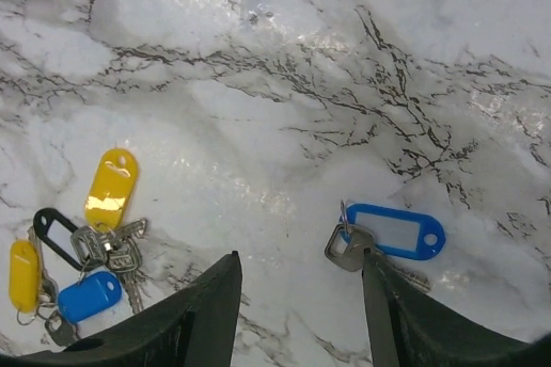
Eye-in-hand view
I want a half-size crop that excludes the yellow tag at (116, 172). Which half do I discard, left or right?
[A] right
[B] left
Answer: B
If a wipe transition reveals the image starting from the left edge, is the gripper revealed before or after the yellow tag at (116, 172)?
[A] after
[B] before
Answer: A
